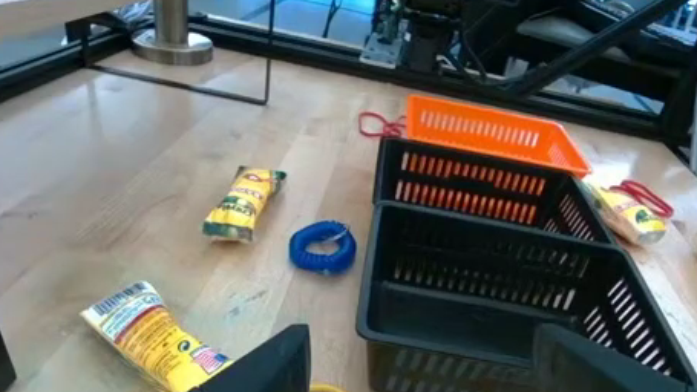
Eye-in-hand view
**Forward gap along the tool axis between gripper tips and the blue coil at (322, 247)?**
Around 228mm

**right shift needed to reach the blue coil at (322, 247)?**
No

